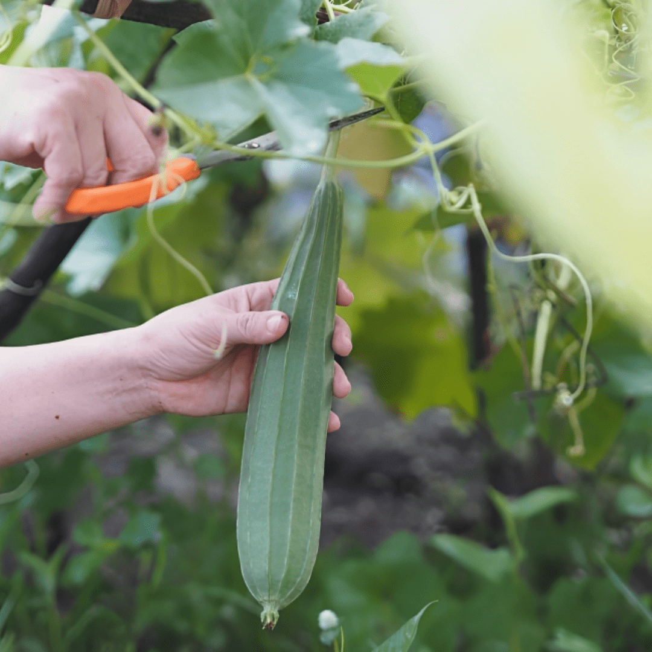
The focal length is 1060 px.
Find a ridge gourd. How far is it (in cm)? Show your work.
Pixel: (292, 416)
Endpoints: (265, 627), (335, 134)
Size in pixels = √((335 − 265)² + (627 − 134)²) = 498 px
Physical size ≈ 31.2 cm
Distance from the camera = focal length × physical size / size in pixels = 1060 × 31.2 / 498 = 66.4 cm
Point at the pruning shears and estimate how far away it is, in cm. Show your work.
Pixel: (178, 174)
Endpoints: (68, 210), (381, 108)
Size in pixels = √((381 − 68)² + (210 − 108)²) = 329 px
Physical size ≈ 20.7 cm
Distance from the camera = focal length × physical size / size in pixels = 1060 × 20.7 / 329 = 66.7 cm
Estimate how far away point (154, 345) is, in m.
0.817
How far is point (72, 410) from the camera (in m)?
0.845
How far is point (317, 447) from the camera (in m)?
0.668
